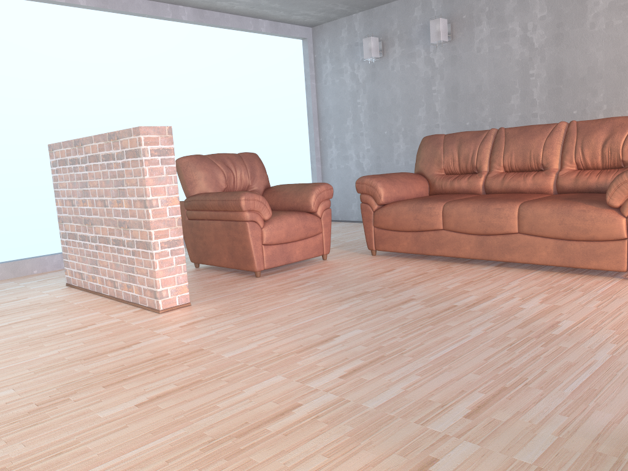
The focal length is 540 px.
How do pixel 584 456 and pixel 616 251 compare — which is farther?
pixel 616 251

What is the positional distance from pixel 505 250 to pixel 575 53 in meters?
2.27

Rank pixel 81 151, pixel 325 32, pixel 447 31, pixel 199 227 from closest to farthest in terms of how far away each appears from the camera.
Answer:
pixel 81 151, pixel 199 227, pixel 447 31, pixel 325 32

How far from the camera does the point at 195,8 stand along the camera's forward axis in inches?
225

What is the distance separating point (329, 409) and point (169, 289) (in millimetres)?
1661

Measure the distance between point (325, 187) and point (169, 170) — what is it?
153 centimetres

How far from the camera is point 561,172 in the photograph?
390cm

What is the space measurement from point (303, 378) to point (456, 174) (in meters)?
3.05

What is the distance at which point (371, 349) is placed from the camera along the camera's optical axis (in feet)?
7.54

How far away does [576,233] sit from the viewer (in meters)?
3.25

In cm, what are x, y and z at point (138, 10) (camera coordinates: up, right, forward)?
(218, -170, 527)

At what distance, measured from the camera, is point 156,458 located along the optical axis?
1545 mm

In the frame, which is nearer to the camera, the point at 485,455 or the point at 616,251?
the point at 485,455

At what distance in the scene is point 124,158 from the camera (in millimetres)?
3155

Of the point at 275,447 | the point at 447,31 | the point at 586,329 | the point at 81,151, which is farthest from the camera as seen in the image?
the point at 447,31

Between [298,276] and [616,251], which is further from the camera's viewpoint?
[298,276]

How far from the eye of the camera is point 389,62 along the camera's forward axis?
6.13 meters

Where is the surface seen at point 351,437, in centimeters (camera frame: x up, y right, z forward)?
(-59, 11, 158)

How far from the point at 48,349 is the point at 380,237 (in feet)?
8.41

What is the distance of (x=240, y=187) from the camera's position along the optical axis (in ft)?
15.0

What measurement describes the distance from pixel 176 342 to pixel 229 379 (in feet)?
1.94

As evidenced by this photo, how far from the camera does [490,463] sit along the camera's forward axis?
1.41 meters

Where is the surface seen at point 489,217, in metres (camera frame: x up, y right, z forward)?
(0.12, 1.17, 3.63)
